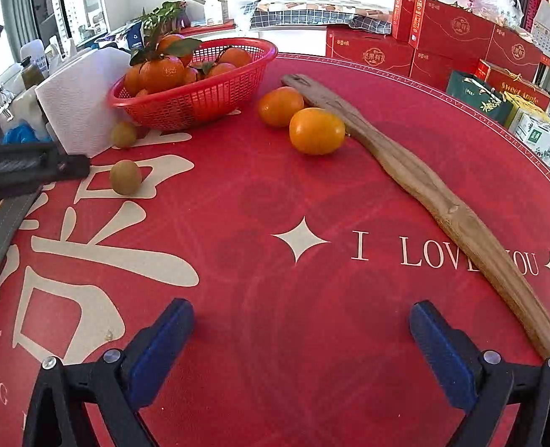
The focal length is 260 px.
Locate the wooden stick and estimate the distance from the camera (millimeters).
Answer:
(424,175), 149 millimeters

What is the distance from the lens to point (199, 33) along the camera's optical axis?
1.230 metres

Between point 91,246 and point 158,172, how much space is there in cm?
7.5

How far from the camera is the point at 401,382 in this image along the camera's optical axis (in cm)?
8.8

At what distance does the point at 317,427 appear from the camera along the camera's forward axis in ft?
0.266

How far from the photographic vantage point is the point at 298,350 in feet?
0.338

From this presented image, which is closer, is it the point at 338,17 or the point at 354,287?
the point at 354,287

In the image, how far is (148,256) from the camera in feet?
0.454

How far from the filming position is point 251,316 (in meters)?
0.114

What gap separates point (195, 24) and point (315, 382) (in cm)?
200.8

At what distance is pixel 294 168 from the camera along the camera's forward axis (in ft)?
0.562

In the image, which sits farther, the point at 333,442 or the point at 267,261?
the point at 267,261

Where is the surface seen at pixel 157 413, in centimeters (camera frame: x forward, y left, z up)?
(8.6, 5.7, -8.6)

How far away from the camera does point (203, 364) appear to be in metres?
0.102

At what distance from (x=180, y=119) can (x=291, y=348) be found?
187mm

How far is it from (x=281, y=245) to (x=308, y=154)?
7.1 centimetres

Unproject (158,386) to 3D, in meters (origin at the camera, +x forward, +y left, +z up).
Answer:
(0.071, 0.043, -0.056)

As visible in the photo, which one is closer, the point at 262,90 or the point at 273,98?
the point at 273,98
